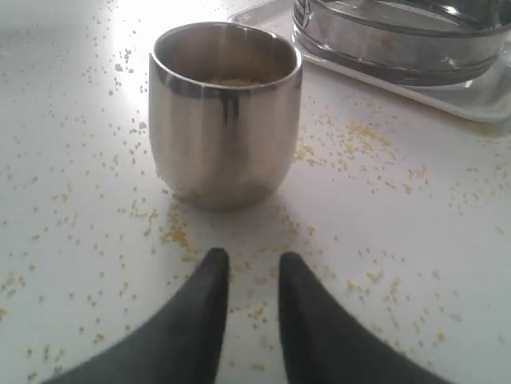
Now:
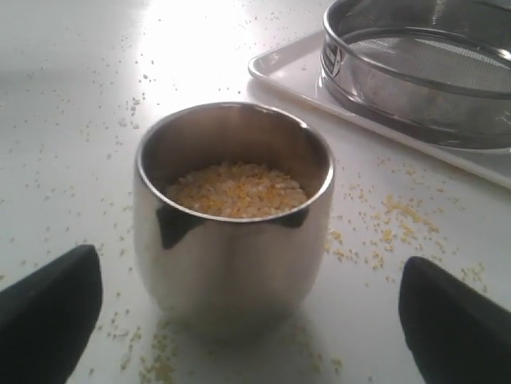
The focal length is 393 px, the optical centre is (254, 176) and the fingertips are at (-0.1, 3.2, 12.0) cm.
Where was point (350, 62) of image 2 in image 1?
[317, 11]
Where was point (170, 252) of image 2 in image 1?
[181, 121]
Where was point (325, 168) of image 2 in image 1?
[294, 63]
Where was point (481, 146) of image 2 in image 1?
[431, 83]
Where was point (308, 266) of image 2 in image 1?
[286, 141]
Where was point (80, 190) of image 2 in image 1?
[90, 118]
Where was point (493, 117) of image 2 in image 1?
[438, 56]
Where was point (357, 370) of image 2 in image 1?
[326, 232]
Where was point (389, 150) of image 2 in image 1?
[352, 89]
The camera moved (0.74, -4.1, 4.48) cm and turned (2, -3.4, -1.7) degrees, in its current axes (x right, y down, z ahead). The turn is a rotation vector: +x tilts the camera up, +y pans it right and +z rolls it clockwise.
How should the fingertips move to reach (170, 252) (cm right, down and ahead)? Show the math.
Same point in image 1: (181, 121)
Lens distortion: small
With the camera's turn undone = (181, 121) rotated by (-2, 3.4, 1.7) degrees = (207, 134)
Shift in y = 134 − 252 = -118 px
Pixels from centre = 134 − 176 = -42 px
Depth = (focal length × move down − pixels from centre × move ahead) ÷ shift = (393 × (-4.1) − (-42) × 4.48) ÷ (-118) = (-1611.3 − (-188.16)) ÷ (-118) = -1423.14 ÷ (-118) = 12.1 cm
Right of the camera = (x − centre x) × depth ÷ focal length = (170 − 254) × 12.1 ÷ 393 = -2.6 cm
Down from the camera = (y − centre y) × depth ÷ focal length = (252 − 176) × 12.1 ÷ 393 = 2.3 cm
From the fingertips = (right, down, depth) − fingertips = (-2.6, 2.3, 12.1) − (-0.1, 3.2, 12.0) = (-2.5, -0.9, 0.1) cm
Between the fingers? maybe
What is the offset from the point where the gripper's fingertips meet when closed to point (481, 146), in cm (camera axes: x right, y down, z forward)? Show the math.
Same point in image 1: (431, 83)
Lens distortion: small
With the camera's turn undone = (431, 83) rotated by (-2, 3.4, 1.7) degrees = (461, 101)
Shift in y = 101 − 146 = -45 px
Pixels from centre = 101 − 176 = -75 px
Depth = (focal length × move down − pixels from centre × move ahead) ÷ shift = (393 × (-4.1) − (-75) × 4.48) ÷ (-45) = (-1611.3 − (-336)) ÷ (-45) = -1275.3 ÷ (-45) = 28.3 cm
Right of the camera ≈ 16.2 cm
Down from the camera ≈ -2.2 cm
From the fingertips = (right, down, depth) − fingertips = (16.2, -2.2, 28.3) − (-0.1, 3.2, 12.0) = (16.3, -5.4, 16.3) cm
Between the fingers? no
